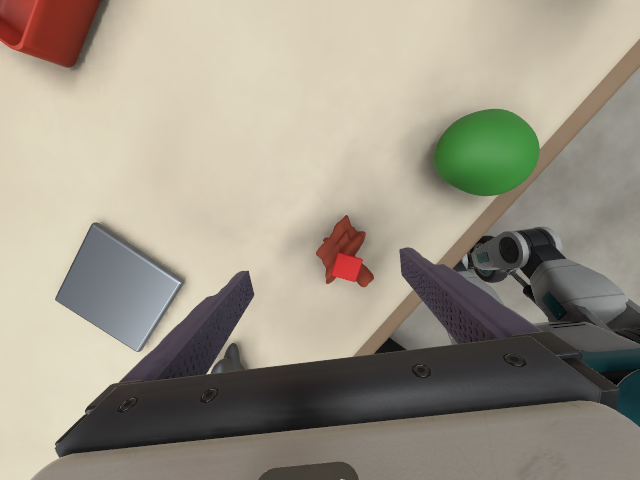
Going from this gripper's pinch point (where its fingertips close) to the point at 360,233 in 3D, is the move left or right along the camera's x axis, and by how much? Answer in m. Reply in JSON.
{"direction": "right", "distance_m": 0.041}

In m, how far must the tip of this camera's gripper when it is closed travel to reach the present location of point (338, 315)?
0.121

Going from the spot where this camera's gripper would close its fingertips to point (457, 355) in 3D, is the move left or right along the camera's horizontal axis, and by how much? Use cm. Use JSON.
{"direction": "right", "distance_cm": 3.4}

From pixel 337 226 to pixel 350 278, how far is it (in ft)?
0.191

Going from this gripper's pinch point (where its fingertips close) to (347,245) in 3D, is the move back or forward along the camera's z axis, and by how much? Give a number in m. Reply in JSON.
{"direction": "forward", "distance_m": 0.043}

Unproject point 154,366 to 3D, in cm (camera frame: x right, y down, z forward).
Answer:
(-6.8, 5.2, 9.9)

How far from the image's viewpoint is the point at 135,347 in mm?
322

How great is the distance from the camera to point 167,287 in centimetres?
30.0

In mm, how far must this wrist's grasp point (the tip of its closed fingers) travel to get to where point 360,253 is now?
92

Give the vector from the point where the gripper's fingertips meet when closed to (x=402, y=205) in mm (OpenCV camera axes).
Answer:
(89, -67, 65)

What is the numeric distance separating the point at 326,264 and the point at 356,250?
35 mm

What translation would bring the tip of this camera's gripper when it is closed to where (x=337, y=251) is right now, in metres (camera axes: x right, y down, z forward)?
(0.015, -0.016, 0.052)

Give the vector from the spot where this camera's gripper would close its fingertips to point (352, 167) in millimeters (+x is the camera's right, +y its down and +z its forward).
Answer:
(32, -108, 59)

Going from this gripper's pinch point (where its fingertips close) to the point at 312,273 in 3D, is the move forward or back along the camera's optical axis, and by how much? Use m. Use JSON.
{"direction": "forward", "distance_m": 0.089}

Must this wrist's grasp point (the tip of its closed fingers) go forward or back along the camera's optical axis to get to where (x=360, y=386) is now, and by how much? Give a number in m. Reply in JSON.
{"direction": "back", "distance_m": 0.144}

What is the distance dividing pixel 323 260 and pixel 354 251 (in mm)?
35

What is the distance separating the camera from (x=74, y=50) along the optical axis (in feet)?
0.816

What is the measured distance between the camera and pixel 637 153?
1.042m

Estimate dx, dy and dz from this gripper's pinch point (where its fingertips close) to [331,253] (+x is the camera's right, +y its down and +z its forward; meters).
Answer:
(0.008, -0.014, 0.052)

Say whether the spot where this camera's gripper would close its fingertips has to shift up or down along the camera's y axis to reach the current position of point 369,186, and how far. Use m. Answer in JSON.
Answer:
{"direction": "up", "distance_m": 0.088}
